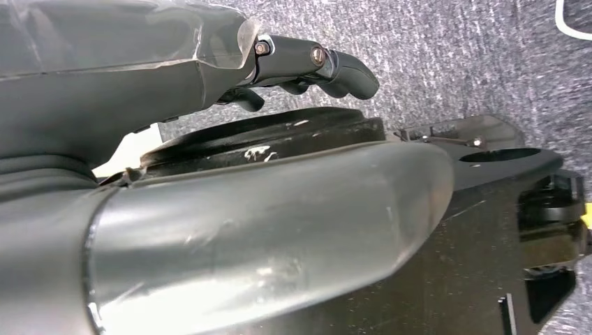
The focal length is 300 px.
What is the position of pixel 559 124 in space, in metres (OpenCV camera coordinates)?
(0.484, -0.084, 0.549)

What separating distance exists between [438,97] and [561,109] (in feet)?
0.707

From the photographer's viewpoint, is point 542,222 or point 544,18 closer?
point 542,222

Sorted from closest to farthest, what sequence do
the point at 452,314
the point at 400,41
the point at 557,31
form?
the point at 452,314
the point at 557,31
the point at 400,41

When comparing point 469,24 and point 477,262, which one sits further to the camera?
point 469,24

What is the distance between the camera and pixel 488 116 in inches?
23.78

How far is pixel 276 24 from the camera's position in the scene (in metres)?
0.869

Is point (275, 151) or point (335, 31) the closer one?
point (275, 151)

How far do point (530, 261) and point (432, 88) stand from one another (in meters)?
0.582

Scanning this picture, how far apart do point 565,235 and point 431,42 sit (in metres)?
0.603

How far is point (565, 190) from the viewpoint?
0.190 meters

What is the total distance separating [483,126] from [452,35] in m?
0.204

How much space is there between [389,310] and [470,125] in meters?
0.623

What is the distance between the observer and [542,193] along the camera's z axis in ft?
0.653

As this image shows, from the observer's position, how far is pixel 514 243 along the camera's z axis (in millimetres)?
153

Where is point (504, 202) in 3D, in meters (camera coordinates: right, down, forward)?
(0.103, 0.016, 0.148)

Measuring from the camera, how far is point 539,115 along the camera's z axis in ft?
1.849

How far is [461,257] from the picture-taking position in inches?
5.12

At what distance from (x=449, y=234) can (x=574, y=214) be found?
11.8 cm

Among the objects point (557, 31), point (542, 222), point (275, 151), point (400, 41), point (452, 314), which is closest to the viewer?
point (275, 151)

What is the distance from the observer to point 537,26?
1.793ft

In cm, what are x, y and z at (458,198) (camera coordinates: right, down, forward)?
(7.1, 1.3, 13.2)

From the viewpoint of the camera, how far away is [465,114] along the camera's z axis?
2.092 ft
